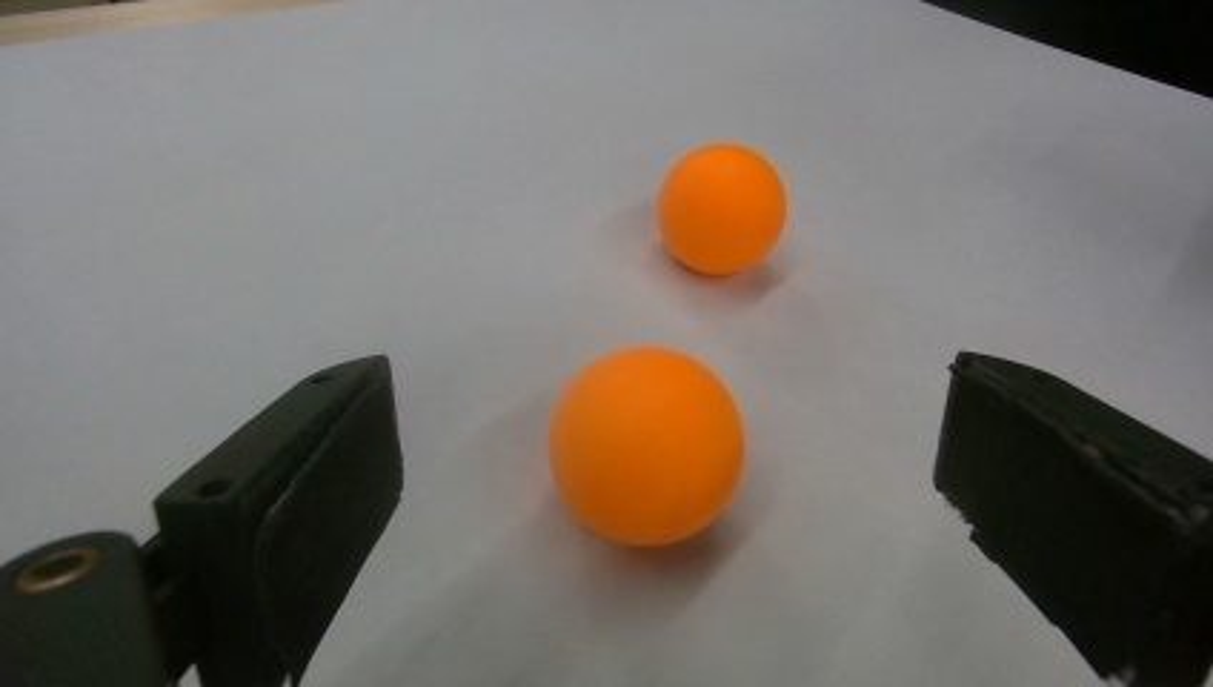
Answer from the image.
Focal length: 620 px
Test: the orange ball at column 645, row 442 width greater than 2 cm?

Yes.

